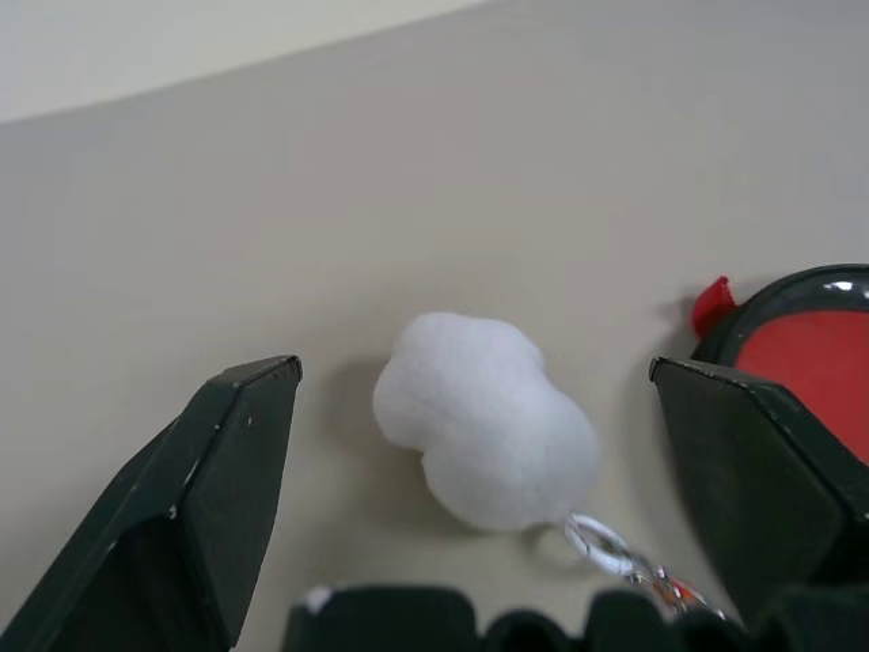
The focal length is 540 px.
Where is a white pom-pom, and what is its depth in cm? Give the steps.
Pixel: (485, 417)
Opposite edges: (406, 327), (567, 518)
Size in pixels = sqrt((567 - 406)**2 + (518 - 327)**2) = 250 px
Real size ~ 5.8 cm
Distance = focal length * real size / size in pixels = 540 * 5.8 / 250 = 12.5 cm
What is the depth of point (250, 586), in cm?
7.4
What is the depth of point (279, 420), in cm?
9.0
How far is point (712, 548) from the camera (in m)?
0.08
